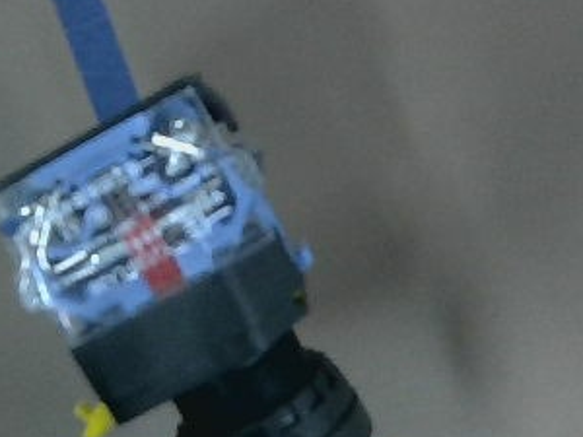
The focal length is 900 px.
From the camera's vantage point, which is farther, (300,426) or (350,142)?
(350,142)

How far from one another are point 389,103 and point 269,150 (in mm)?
27

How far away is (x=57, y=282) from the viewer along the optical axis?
0.126 m

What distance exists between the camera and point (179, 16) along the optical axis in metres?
0.186

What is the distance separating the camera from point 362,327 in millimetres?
194

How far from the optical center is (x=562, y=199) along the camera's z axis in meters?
0.190

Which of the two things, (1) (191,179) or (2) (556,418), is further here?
(2) (556,418)

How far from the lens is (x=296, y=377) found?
133mm

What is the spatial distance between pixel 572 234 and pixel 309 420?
86 millimetres

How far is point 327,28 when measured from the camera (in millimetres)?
186

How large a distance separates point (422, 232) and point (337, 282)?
0.068 feet

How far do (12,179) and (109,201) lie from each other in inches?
0.60

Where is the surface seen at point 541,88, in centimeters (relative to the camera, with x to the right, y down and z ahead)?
(5.1, -2.7, 18.7)

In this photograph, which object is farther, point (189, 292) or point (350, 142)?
point (350, 142)

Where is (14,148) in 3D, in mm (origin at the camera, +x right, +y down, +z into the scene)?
(-59, -15, 190)

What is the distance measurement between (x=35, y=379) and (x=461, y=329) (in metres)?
0.093

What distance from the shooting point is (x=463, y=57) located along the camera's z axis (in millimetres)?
187

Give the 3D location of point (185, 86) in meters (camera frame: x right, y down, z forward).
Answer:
(-0.015, -0.019, 0.127)

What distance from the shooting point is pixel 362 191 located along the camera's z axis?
0.624 ft

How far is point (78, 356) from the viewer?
12.6 centimetres
